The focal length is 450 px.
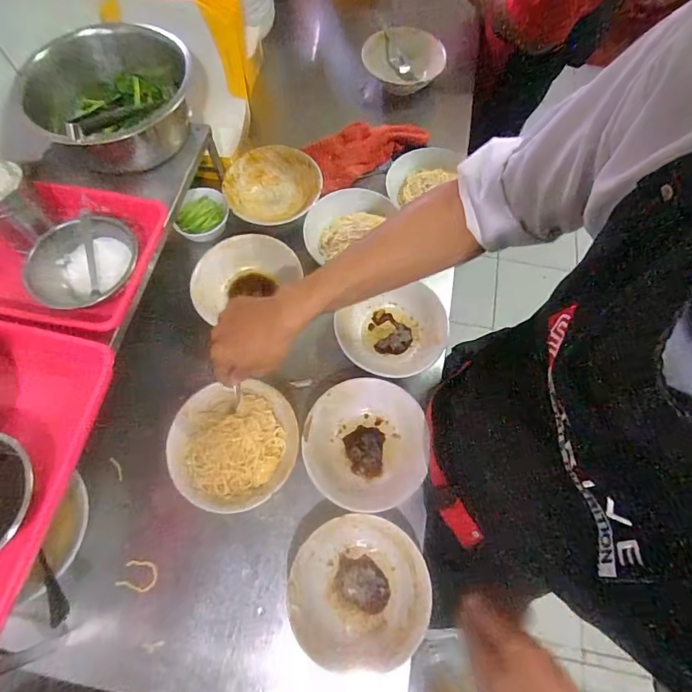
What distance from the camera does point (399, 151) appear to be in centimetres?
77.9

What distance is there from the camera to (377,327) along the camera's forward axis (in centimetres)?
66.4

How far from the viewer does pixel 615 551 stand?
263 mm

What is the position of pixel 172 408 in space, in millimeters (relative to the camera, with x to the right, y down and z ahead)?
(-248, 86, 652)

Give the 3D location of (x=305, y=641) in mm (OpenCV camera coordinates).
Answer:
(-42, 305, 493)

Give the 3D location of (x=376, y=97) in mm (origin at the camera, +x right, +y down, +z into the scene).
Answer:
(65, -533, 924)

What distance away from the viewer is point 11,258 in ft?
1.69

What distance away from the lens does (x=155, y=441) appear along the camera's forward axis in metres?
0.63

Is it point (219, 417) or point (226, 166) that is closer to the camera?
point (219, 417)

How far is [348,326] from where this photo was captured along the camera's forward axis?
65.8 centimetres

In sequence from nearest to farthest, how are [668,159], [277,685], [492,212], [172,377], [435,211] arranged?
1. [668,159]
2. [492,212]
3. [435,211]
4. [277,685]
5. [172,377]

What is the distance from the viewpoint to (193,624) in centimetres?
54.8

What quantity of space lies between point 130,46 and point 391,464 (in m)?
0.65

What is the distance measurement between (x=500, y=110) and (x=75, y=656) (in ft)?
3.80

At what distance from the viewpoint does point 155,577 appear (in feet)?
1.85

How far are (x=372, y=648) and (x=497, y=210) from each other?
47.5cm

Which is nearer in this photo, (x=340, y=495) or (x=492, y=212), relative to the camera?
(x=492, y=212)

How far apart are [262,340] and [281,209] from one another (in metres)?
0.33

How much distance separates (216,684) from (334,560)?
0.18 meters

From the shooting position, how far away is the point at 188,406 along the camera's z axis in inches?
23.14

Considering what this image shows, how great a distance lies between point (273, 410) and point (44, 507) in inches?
9.93

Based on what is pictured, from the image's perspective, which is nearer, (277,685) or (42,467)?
(42,467)

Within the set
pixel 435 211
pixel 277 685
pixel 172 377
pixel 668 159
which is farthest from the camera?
pixel 172 377
